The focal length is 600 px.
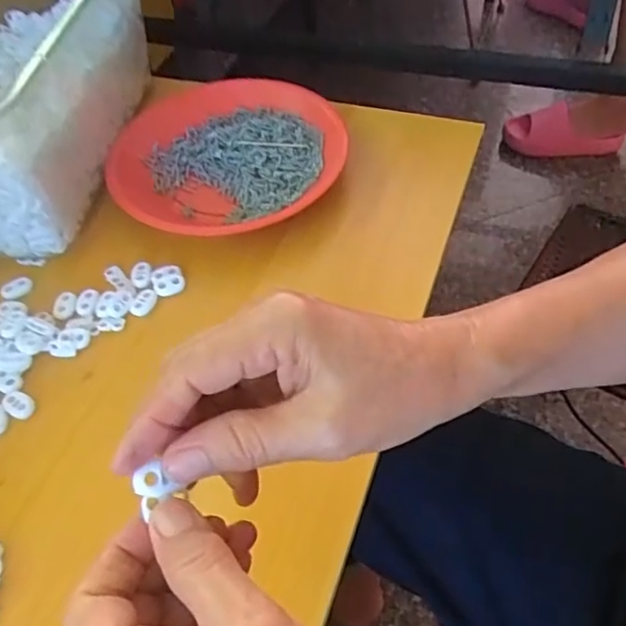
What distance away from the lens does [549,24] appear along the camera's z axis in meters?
1.591

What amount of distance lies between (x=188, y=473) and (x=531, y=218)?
109.7 centimetres

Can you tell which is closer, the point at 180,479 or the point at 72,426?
the point at 180,479

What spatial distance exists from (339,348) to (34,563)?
9.33 inches

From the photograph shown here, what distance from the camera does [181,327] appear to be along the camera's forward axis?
423mm

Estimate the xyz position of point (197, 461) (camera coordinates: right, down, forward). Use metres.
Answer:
(-0.044, 0.057, 0.228)

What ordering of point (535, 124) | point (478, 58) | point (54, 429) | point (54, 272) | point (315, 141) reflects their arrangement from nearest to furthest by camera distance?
1. point (54, 429)
2. point (54, 272)
3. point (315, 141)
4. point (478, 58)
5. point (535, 124)

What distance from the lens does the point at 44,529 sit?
34.7cm

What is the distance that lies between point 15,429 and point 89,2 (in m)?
0.343

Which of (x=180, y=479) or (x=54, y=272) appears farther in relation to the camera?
(x=54, y=272)

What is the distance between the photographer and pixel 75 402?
38.8cm

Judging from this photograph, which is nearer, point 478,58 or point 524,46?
point 478,58

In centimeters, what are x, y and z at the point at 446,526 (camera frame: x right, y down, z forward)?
(8.5, 13.7, 38.4)

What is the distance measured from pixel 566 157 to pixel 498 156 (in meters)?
0.140

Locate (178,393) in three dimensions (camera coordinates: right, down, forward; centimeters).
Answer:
(-5.0, 3.0, 22.2)

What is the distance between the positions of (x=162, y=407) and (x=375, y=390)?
0.080m

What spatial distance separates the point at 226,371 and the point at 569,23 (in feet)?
5.643

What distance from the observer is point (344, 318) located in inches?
9.16

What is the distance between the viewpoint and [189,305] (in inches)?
17.11

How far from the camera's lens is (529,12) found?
5.450 feet

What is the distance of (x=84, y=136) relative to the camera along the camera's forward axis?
0.459 metres

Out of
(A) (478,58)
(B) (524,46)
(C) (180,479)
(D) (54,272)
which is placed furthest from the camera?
(B) (524,46)

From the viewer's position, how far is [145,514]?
22.7cm
